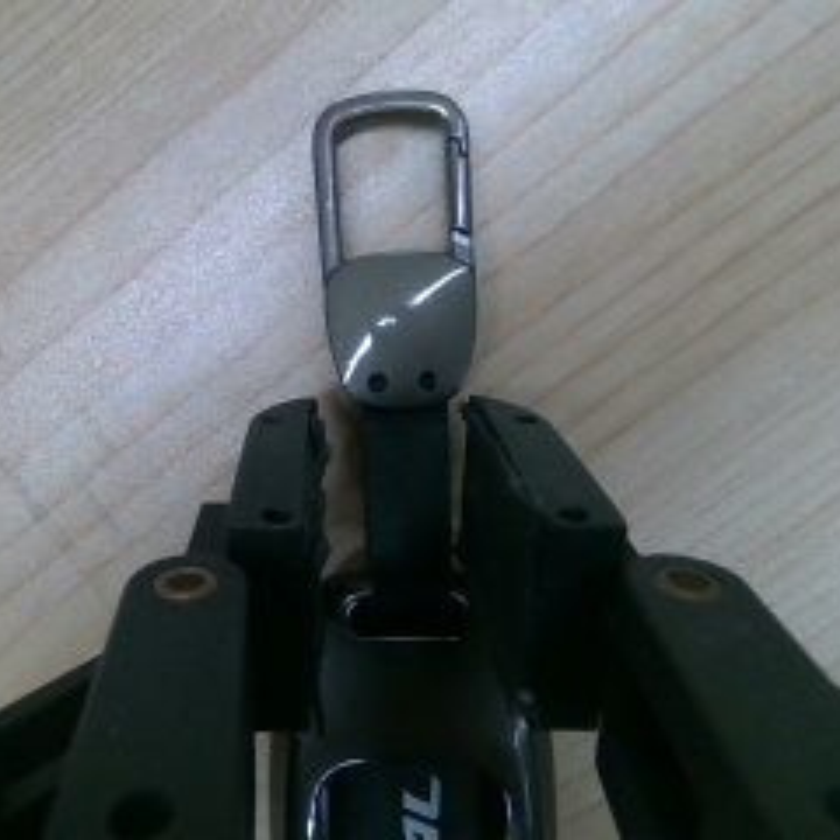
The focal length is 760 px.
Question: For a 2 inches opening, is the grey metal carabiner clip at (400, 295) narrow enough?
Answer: yes

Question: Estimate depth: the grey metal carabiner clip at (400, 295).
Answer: Close to 87 millimetres.

